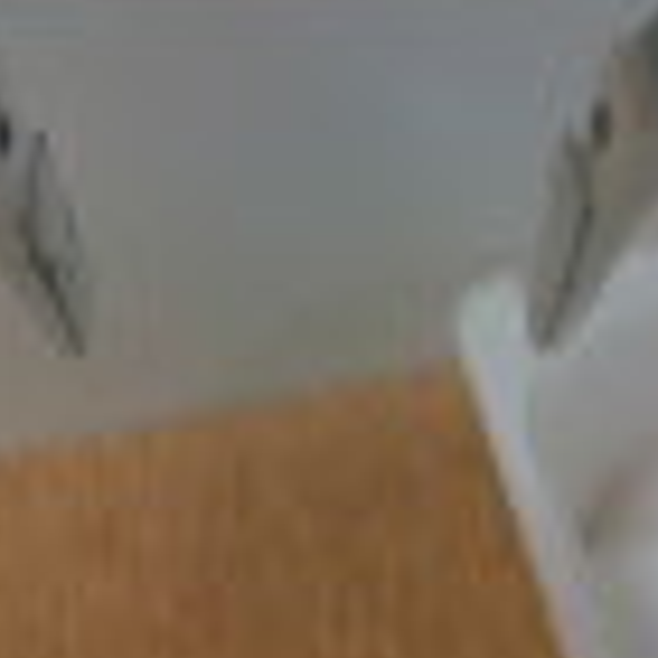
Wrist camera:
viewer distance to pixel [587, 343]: 34 centimetres
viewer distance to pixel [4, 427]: 43 centimetres
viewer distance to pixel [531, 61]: 36 centimetres
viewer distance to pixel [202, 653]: 37 centimetres
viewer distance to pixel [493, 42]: 35 centimetres
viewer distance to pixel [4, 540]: 42 centimetres
